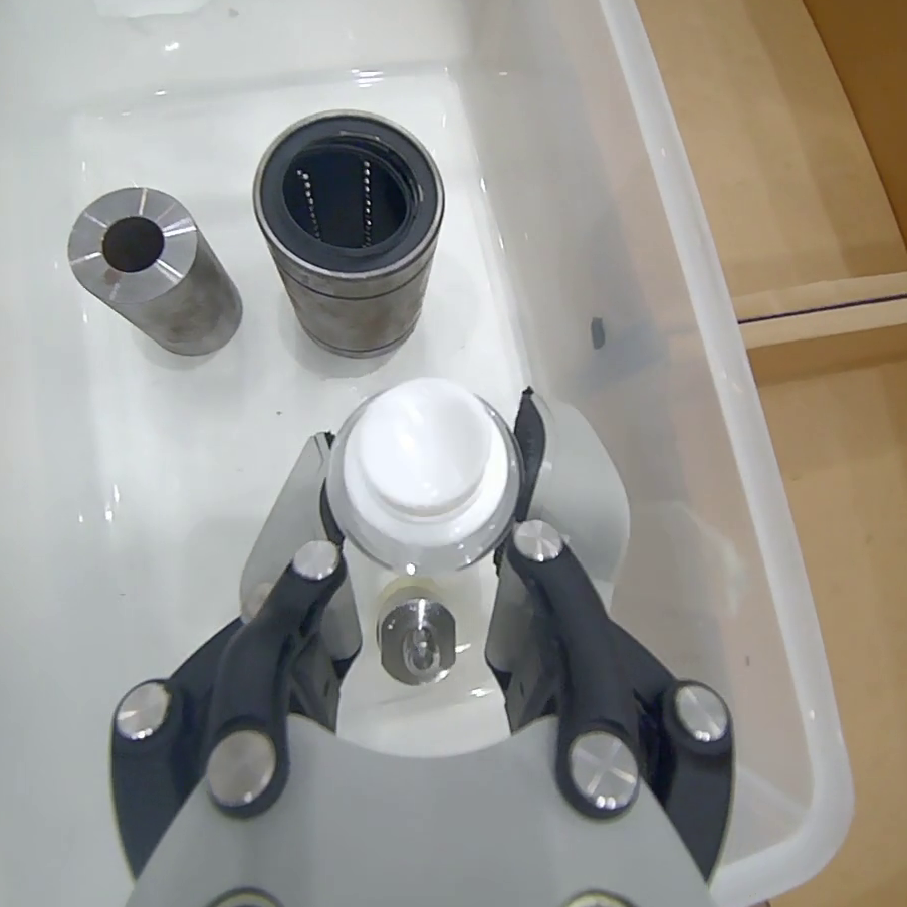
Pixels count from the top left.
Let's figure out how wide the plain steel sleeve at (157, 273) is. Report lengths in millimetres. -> That'd be about 36 millimetres.
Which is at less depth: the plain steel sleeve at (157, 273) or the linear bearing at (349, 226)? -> the plain steel sleeve
